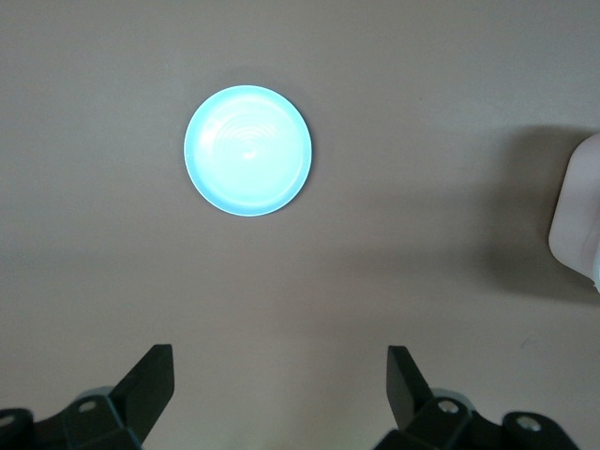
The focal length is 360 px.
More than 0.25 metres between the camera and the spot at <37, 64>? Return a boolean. true
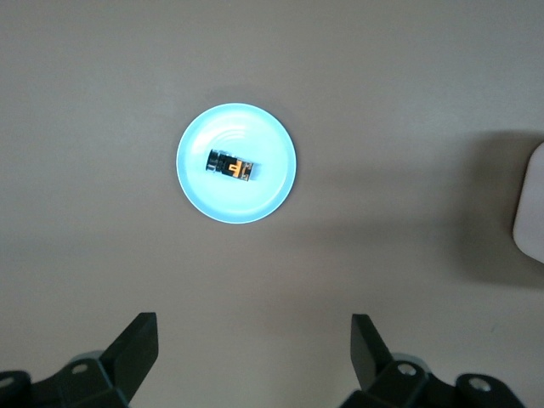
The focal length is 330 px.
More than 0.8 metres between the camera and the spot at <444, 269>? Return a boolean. false
